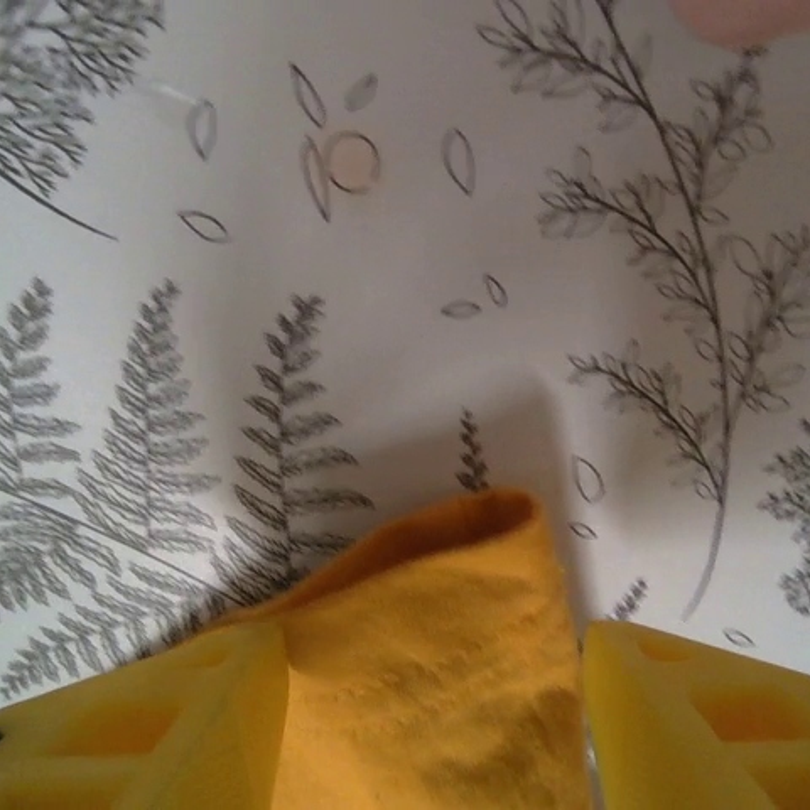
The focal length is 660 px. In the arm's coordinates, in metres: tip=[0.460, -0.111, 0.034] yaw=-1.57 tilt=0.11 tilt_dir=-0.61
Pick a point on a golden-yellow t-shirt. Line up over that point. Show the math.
Golden-yellow t-shirt: pixel (444, 576)
Spot straight below the gripper: (435, 633)
Gap right in the picture ≈ 0.002 m
Gap up in the picture ≈ 0.009 m
Picture right, in the arm's axes = (cos(yaw), sin(yaw)) = (cos(-1.57), sin(-1.57)) = (0.001, -1.000)
Picture up, in the arm's axes = (-sin(yaw), cos(yaw)) = (1.000, 0.001)
Move = gap right × picture right + gap up × picture up = 0.002 × (0.001, -1.000) + 0.009 × (1.000, 0.001) = (0.009, -0.002) m
Target = tip + move = (0.460, -0.111) + (0.009, -0.002) = (0.469, -0.113) m
Length of the move = √(0.009² + (-0.002)²) = 0.009 m
Lined up before moving (within 0.02 m)? 0.009 < 0.02, so yes
